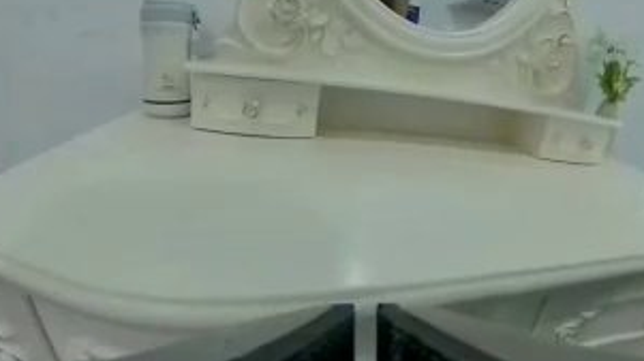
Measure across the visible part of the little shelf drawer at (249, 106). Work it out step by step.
Actual span ≈ 17.0 cm
Endpoints: (193, 101), (317, 113)
Apparent span = √((317 − 193)² + (113 − 101)²) = 125 px
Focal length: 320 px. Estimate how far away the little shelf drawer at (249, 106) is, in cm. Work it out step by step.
Depth = focal length × actual span / apparent span = 320 × 17.0 / 125 = 43.5 cm
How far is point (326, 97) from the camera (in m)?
0.517
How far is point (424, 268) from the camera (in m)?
0.199
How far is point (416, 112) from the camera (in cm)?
55.9
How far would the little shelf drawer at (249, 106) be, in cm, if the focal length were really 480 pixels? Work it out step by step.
Depth = focal length × actual span / apparent span = 480 × 17.0 / 125 = 65.3 cm
